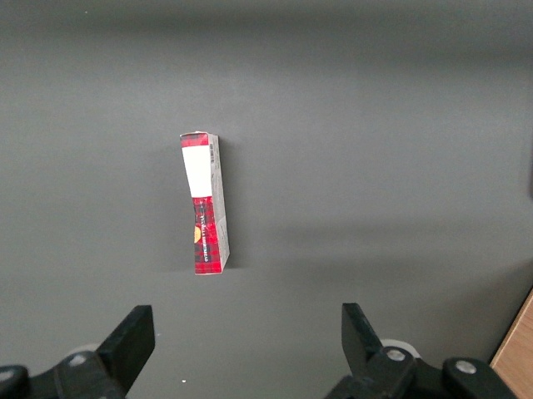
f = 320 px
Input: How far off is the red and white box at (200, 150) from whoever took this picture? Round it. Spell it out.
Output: forty-four centimetres
